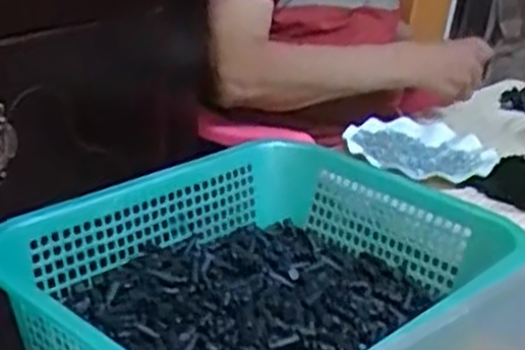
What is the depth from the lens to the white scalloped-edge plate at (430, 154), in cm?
106.9
